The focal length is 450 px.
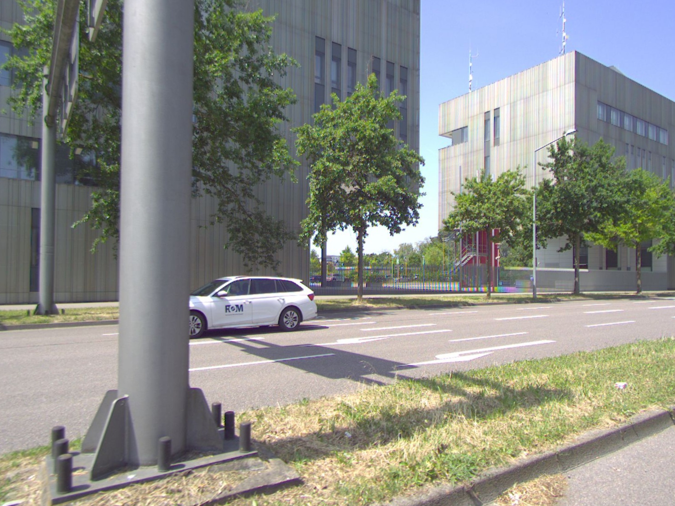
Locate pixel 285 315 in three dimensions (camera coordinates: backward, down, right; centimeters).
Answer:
(-1197, 160, -138)

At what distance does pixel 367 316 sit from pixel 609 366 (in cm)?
1004

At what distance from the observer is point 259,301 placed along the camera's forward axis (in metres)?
11.5

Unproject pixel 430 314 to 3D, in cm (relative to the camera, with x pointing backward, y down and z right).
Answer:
(-1582, 207, 320)

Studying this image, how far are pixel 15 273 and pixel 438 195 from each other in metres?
50.7

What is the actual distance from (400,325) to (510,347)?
424cm

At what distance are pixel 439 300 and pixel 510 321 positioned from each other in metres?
9.82

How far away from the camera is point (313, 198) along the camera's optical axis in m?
22.8

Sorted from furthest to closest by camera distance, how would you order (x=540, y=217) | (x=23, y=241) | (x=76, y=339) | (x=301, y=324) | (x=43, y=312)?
(x=540, y=217) → (x=23, y=241) → (x=43, y=312) → (x=301, y=324) → (x=76, y=339)

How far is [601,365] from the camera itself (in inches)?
235

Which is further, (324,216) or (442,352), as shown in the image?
(324,216)

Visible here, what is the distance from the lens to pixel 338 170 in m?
21.2

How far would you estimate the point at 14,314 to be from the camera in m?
13.7

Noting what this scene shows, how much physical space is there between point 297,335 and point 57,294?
15615mm

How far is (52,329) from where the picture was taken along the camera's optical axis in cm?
1163

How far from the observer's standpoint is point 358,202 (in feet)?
69.6

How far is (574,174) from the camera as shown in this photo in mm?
34035

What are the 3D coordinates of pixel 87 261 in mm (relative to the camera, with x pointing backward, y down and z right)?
(-21165, 413, -11963)

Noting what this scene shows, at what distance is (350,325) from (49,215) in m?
10.6

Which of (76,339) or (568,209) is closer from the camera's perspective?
(76,339)

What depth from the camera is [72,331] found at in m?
11.3

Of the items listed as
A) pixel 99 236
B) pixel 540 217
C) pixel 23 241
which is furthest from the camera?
pixel 540 217
